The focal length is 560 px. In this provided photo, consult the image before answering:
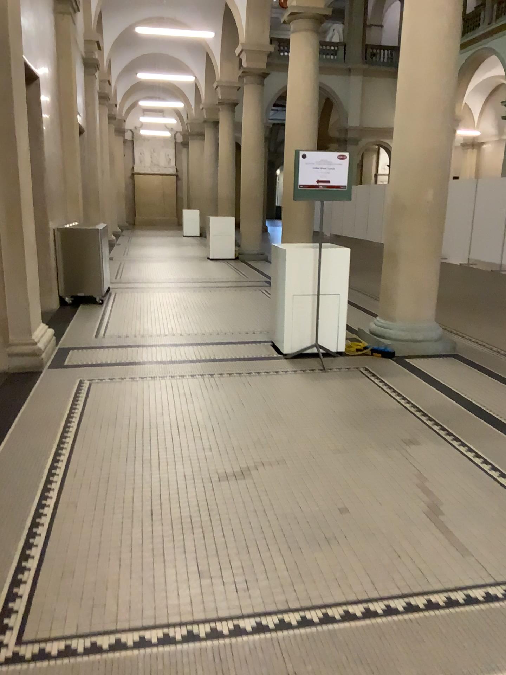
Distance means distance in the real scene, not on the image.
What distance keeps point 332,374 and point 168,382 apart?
53.8 inches

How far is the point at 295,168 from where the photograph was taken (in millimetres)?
4719

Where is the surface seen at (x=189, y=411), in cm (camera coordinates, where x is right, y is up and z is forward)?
(-44, -52, 385)

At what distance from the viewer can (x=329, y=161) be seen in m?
4.70

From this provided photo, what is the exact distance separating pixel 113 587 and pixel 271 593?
0.59 m

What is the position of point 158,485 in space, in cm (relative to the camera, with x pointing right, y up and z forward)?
(-49, -76, 285)

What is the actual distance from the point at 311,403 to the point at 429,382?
1130mm

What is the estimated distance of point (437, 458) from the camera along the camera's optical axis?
3.19 meters

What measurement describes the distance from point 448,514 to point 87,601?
1.63 meters

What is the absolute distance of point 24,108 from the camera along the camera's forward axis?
450 centimetres

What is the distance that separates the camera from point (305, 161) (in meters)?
4.69

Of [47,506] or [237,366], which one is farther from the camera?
[237,366]

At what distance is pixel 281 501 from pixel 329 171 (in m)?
2.96

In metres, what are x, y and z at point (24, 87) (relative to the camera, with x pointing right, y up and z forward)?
(-1.84, 1.99, 4.50)

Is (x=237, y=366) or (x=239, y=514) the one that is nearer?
(x=239, y=514)

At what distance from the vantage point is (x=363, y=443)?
3.40 m

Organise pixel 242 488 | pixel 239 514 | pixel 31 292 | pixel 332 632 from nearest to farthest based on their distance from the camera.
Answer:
pixel 332 632 < pixel 239 514 < pixel 242 488 < pixel 31 292

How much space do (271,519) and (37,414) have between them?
1973 mm

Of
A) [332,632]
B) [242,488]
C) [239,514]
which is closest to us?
[332,632]

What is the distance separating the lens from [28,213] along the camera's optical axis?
15.0 feet

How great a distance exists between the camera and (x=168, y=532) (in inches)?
96.7

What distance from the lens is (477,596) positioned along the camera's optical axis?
210 cm
